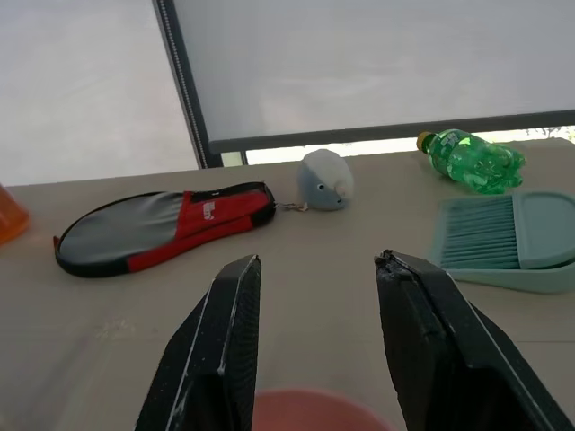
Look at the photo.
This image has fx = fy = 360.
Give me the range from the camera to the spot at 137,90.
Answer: The camera is 31.5 inches from the spot at 137,90.
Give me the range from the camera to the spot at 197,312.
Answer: The camera is 2.8 inches from the spot at 197,312.
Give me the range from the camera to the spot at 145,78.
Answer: The camera is 31.0 inches from the spot at 145,78.
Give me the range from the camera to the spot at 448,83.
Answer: The camera is 25.8 inches from the spot at 448,83.
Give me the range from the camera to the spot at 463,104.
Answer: The camera is 26.3 inches from the spot at 463,104.
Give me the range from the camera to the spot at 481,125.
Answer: The camera is 26.4 inches from the spot at 481,125.
